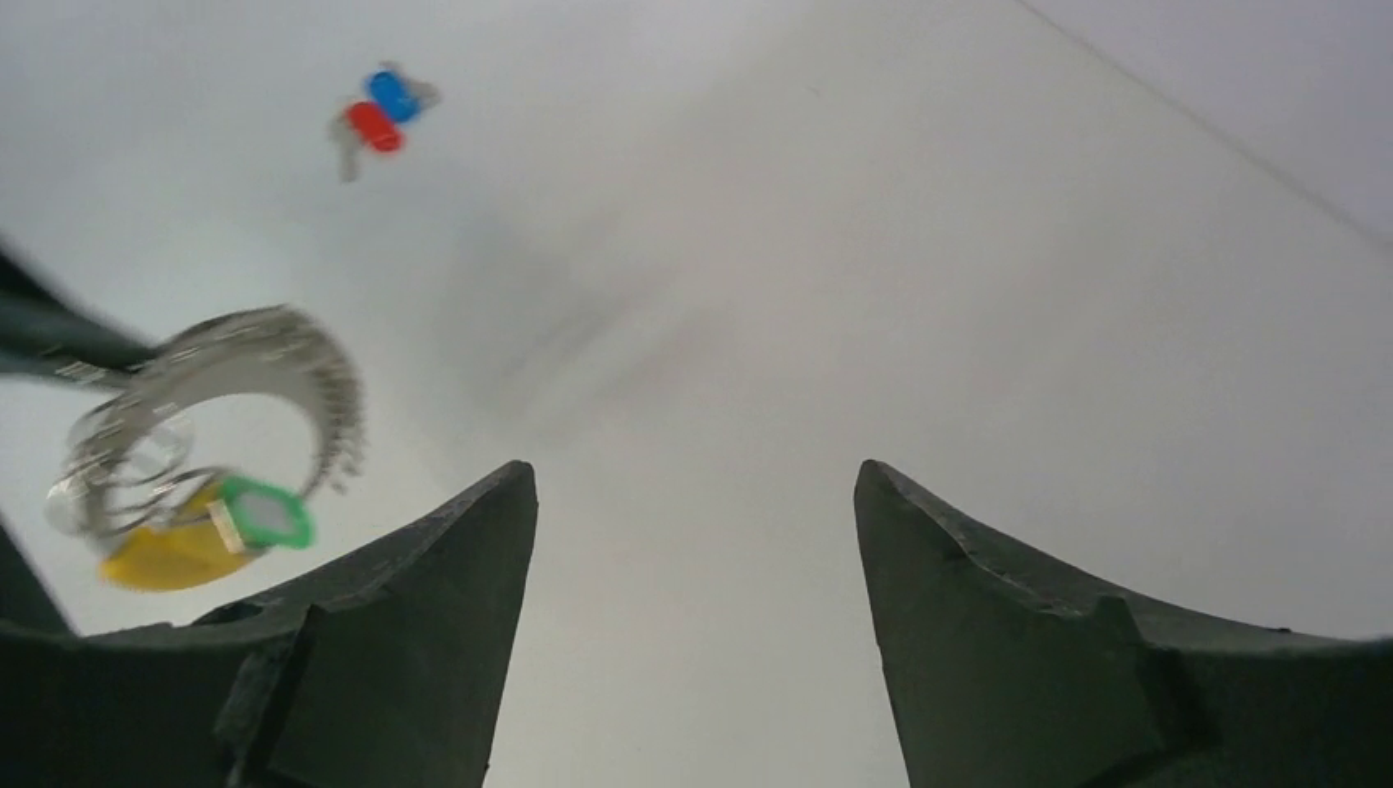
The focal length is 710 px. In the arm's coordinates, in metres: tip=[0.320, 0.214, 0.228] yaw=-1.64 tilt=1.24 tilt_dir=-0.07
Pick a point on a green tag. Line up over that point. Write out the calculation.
Green tag: pixel (273, 521)
Spot straight below the gripper: (702, 581)
Offset right in the image ≈ -0.134 m
Offset up in the image ≈ 0.005 m
Image right, in the arm's axes = (cos(yaw), sin(yaw)) = (cos(-1.64), sin(-1.64)) = (-0.069, -0.998)
Image up, in the arm's axes = (-sin(yaw), cos(yaw)) = (0.998, -0.069)
Move = offset right × image right + offset up × image up = -0.134 × (-0.069, -0.998) + 0.005 × (0.998, -0.069) = (0.014, 0.133) m
New position = tip + move = (0.320, 0.214) + (0.014, 0.133) = (0.334, 0.347) m
Length of the move = √(0.014² + 0.133²) = 0.134 m
Lined up already (within 0.02 m)? 0.134 ≥ 0.02, so no
